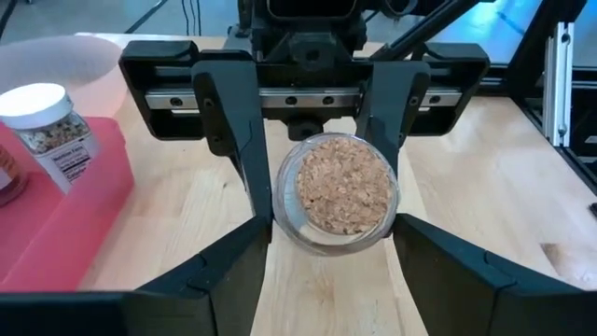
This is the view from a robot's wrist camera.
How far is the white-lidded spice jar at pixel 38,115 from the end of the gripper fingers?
22.6 centimetres
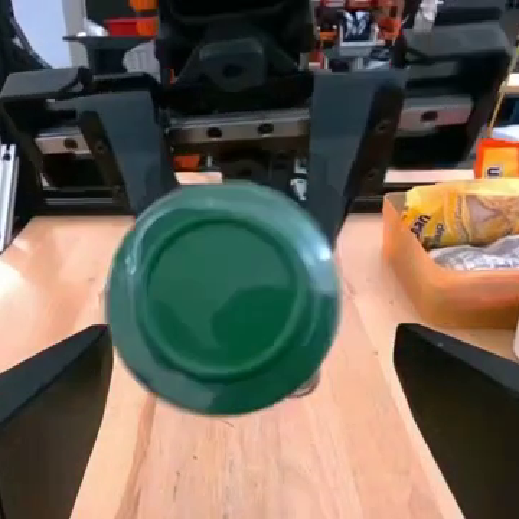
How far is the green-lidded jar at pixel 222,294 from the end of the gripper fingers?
2.3 centimetres
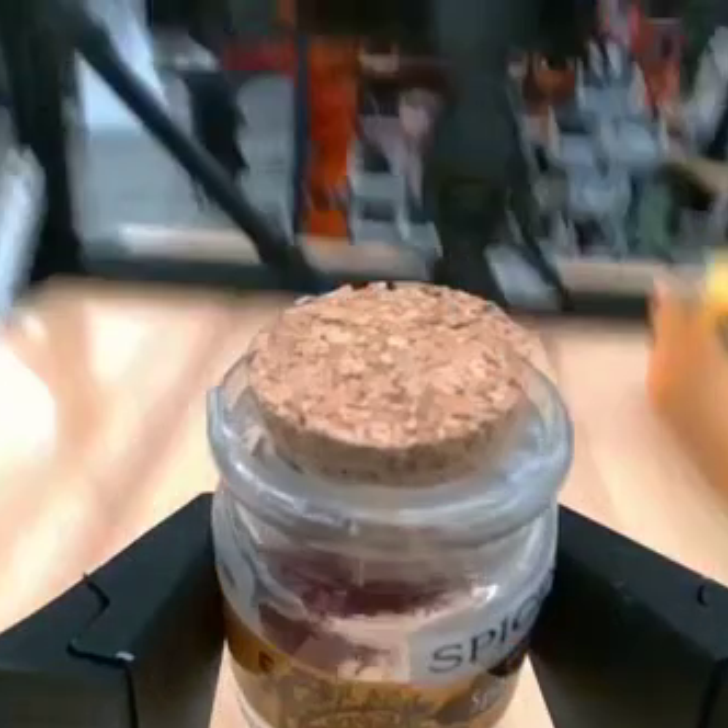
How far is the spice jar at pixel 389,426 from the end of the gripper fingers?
4.4 centimetres
